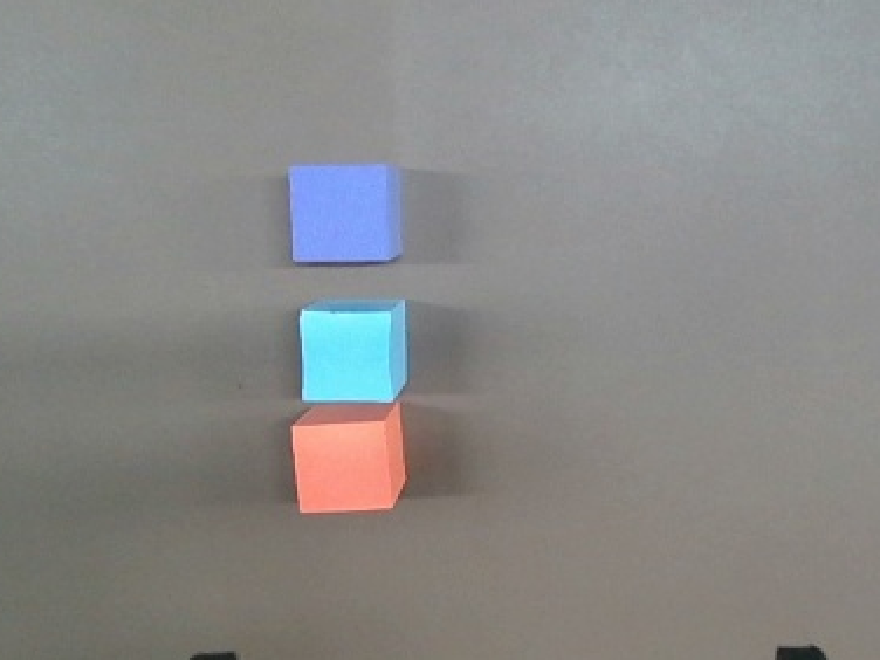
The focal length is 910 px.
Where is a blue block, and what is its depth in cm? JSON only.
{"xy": [342, 204], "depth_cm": 56.6}
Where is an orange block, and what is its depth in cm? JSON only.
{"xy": [347, 443], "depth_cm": 59.5}
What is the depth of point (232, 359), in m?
0.643
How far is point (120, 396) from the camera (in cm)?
64.5
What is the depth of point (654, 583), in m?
0.676
